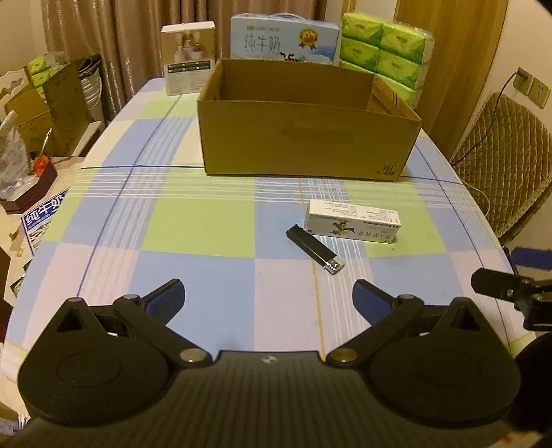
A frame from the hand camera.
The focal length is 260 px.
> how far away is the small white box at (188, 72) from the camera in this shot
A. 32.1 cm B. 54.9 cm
B
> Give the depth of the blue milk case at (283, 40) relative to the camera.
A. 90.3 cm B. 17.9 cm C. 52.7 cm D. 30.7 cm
C
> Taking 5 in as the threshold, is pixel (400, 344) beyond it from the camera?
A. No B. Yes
A
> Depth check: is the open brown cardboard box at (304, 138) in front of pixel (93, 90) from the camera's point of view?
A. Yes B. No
A
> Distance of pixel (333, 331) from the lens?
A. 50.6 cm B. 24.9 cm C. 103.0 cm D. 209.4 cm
B
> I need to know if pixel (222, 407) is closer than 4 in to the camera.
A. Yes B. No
A
